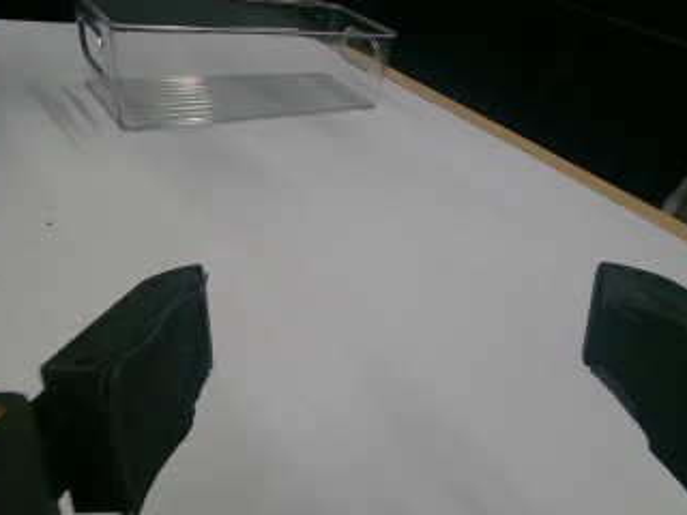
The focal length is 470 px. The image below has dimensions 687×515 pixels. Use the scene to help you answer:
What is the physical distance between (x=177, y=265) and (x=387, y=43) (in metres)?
0.31

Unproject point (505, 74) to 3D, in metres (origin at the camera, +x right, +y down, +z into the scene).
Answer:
(0.517, -0.585, 1.466)

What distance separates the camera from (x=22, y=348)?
0.19 m

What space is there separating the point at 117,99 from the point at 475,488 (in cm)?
32.8

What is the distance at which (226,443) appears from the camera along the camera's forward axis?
0.17m

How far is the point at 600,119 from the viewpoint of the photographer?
1574mm

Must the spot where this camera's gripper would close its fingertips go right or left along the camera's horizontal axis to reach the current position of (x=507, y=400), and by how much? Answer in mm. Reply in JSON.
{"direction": "right", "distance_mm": 65}

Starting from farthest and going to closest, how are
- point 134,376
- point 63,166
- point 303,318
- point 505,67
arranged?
point 505,67 > point 63,166 > point 303,318 > point 134,376

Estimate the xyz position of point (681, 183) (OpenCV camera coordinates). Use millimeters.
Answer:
(1072, -235, 1437)

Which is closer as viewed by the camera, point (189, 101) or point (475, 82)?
point (189, 101)

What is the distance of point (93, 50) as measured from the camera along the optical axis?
0.35 meters

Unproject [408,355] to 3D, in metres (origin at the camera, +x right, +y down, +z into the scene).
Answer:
(0.032, 0.047, 0.225)

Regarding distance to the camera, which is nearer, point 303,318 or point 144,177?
point 303,318

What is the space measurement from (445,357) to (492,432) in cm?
4.2

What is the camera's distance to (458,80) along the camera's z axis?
5.088 feet

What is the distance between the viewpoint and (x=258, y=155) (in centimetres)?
35.3

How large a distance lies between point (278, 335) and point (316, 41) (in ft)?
0.92

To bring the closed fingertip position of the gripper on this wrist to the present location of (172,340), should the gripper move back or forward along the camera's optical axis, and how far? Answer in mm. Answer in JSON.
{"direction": "back", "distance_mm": 35}

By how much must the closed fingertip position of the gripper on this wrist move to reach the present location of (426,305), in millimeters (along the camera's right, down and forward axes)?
(34, 20, 145)

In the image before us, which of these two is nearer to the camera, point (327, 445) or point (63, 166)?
point (327, 445)

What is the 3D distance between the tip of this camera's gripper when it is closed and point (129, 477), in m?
0.07

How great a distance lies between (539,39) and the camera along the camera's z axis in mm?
1373

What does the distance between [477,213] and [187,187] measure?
0.21 metres

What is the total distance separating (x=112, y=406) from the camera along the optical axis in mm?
62

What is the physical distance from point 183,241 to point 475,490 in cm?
18.8

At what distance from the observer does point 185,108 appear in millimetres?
360

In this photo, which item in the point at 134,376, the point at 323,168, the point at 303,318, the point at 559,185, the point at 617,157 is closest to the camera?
the point at 134,376
